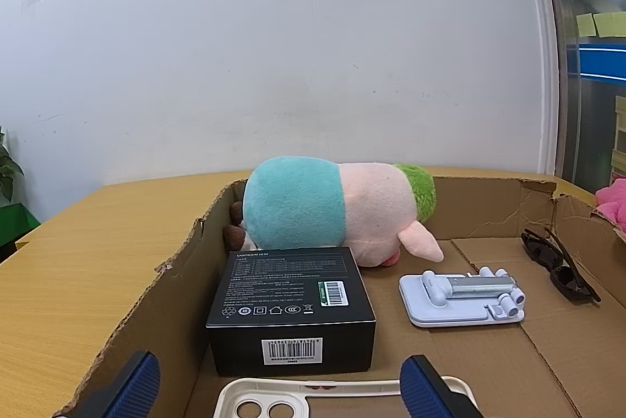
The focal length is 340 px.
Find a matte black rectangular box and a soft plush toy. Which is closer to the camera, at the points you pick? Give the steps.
Matte black rectangular box: pixel (291, 304), depth ≈ 20.7 cm
Soft plush toy: pixel (332, 210), depth ≈ 28.3 cm
Compare the depths: 20.7 < 28.3
Closer: matte black rectangular box
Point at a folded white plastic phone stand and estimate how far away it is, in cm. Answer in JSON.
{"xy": [462, 301], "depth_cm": 24.1}
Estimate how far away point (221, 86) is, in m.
0.74
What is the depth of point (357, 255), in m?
0.30
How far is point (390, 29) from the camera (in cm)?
66.2
